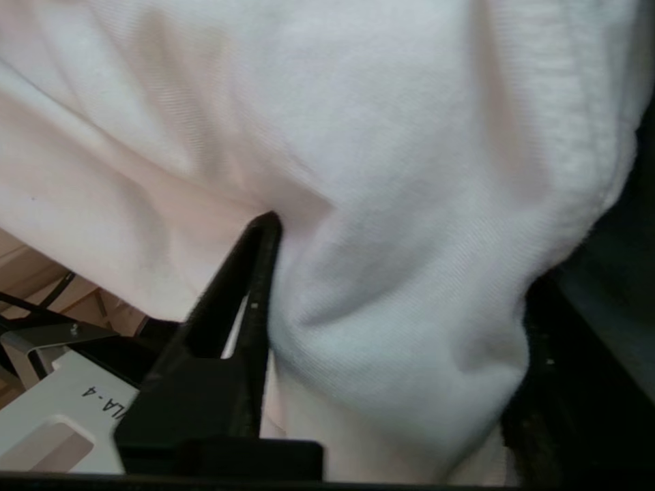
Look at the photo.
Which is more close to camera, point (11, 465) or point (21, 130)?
point (21, 130)
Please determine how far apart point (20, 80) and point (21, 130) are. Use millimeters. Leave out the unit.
27
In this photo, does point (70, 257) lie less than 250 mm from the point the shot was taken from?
Yes
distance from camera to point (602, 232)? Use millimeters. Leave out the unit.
109
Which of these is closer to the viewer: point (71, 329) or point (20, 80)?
point (20, 80)
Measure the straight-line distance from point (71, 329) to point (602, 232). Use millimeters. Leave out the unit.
535
